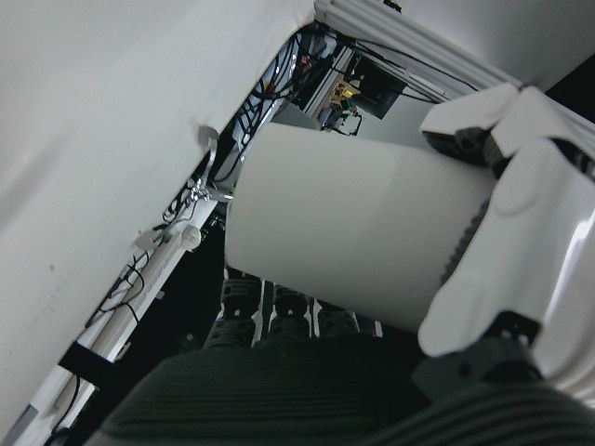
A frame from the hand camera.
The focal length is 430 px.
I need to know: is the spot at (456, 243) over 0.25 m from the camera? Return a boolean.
false
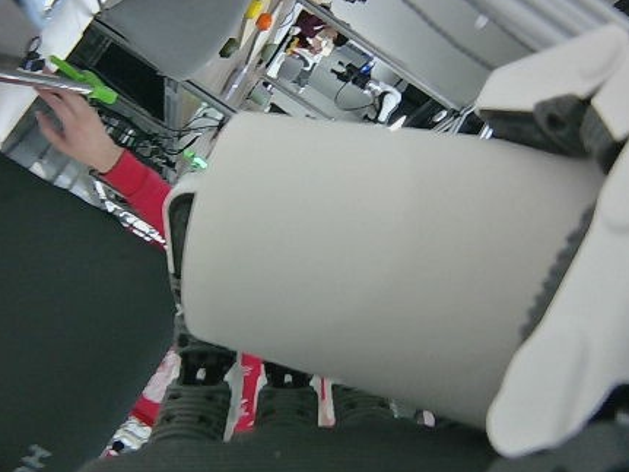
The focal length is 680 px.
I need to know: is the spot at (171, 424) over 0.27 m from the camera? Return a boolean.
false
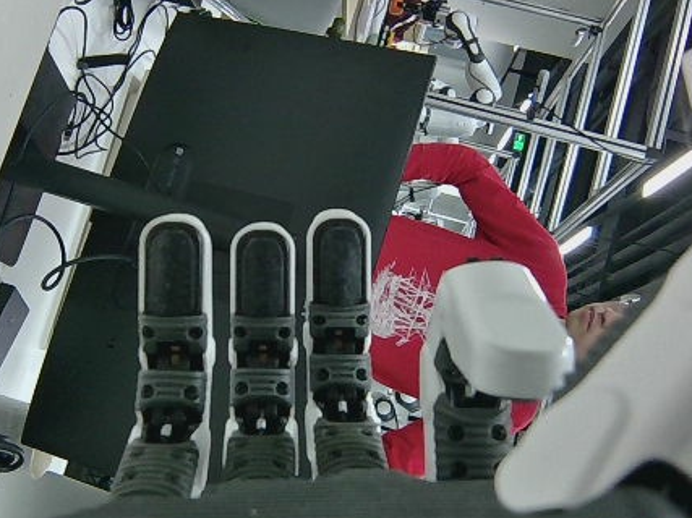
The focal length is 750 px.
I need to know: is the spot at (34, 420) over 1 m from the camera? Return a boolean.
false
